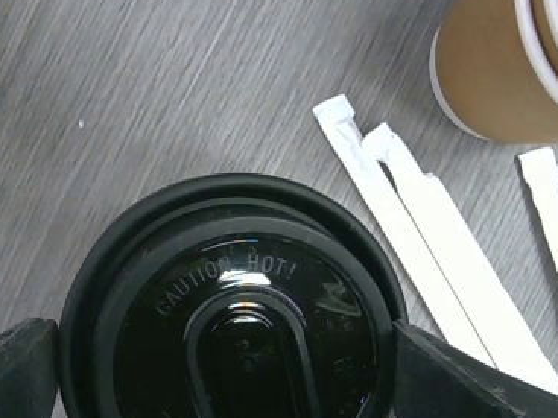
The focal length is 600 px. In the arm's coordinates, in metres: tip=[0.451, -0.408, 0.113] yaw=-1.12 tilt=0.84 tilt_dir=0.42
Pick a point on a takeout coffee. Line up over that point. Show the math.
Takeout coffee: at (234, 373)
Going straight down, the gripper lands at: (222, 334)
Error right in the image ≈ 0.003 m
Error up in the image ≈ -0.006 m
Image right, in the arm's axes = (cos(yaw), sin(yaw)) = (cos(-1.12), sin(-1.12)) = (0.436, -0.900)
Image up, in the arm's axes = (-sin(yaw), cos(yaw)) = (0.900, 0.436)
Move = error right · image right + error up · image up = 0.003 · (0.436, -0.900) + (-0.006) · (0.900, 0.436) = (-0.004, -0.005) m
Goal = tip + move = (0.451, -0.408) + (-0.004, -0.005) = (0.447, -0.413) m
Distance to move = √((-0.004)² + (-0.005)²) = 0.006 m
Lined up to begin with (within 0.02 m)? 0.006 < 0.02, so yes
